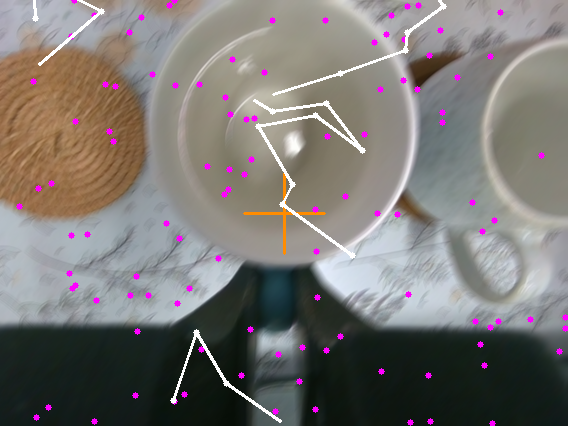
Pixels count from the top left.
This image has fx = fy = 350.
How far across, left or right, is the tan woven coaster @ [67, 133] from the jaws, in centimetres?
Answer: Left: 12.3 cm.
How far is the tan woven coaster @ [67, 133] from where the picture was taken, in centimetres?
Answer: About 19.8 cm.
